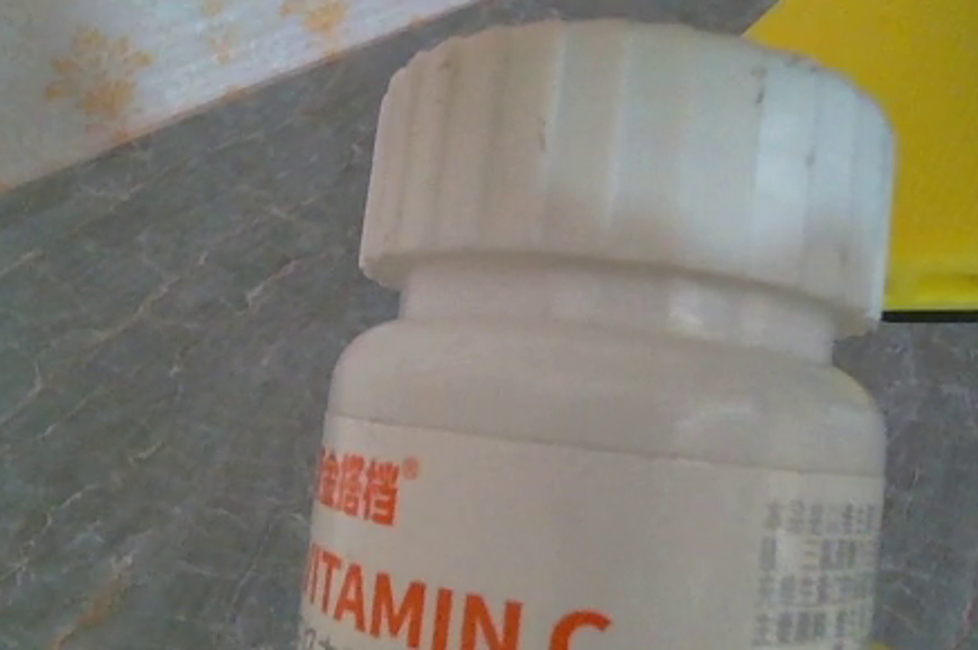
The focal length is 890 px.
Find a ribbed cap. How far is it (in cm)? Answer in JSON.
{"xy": [665, 146], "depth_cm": 5.6}
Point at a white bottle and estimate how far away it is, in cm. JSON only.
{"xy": [584, 633], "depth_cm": 5.2}
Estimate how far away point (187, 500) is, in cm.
33.7
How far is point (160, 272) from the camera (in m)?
0.42
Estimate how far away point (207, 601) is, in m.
0.31
